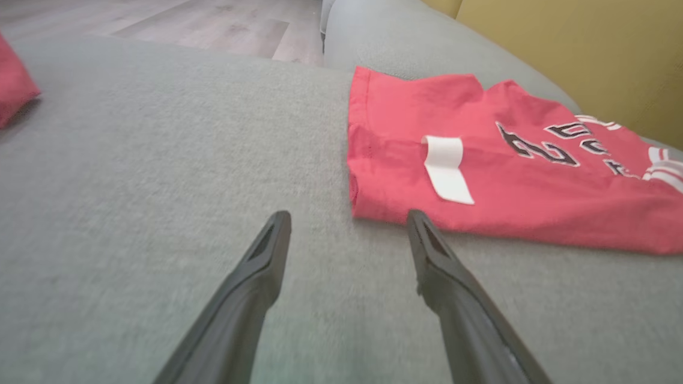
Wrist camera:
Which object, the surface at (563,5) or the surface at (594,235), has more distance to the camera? the surface at (563,5)
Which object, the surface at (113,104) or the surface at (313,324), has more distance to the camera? the surface at (113,104)
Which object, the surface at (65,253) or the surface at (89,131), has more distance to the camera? the surface at (89,131)
